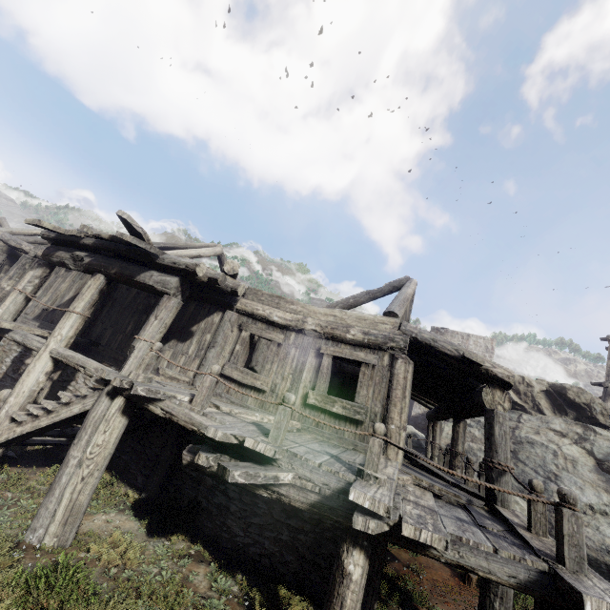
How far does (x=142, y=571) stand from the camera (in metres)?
4.99

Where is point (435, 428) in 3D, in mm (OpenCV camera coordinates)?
(5852, 5552, 13719)

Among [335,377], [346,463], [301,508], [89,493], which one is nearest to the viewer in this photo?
[301,508]

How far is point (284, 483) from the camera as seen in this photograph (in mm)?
4305

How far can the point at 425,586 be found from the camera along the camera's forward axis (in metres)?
6.95

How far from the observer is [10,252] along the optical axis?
526 inches

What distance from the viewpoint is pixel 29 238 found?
14.0 m

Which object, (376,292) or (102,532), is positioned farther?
(376,292)

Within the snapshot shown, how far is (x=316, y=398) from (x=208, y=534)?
3519 mm

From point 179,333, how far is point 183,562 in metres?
5.20

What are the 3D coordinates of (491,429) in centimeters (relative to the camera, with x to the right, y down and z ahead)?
(364, 243, 596)

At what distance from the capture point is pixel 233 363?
788 cm

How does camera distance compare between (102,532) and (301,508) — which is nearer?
(301,508)

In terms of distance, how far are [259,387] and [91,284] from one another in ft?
15.2

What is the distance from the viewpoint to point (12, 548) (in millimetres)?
4445

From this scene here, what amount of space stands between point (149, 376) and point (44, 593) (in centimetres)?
311

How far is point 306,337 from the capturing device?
7.70m

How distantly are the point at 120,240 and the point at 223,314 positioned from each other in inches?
121

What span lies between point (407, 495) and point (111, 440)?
16.9 feet

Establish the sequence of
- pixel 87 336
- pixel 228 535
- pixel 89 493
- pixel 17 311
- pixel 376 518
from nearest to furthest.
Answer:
pixel 376 518
pixel 89 493
pixel 228 535
pixel 17 311
pixel 87 336

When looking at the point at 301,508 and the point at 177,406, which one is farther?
the point at 177,406

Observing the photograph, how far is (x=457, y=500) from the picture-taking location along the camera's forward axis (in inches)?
219

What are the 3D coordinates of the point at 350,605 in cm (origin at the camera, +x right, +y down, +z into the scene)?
(55, 366, 371)
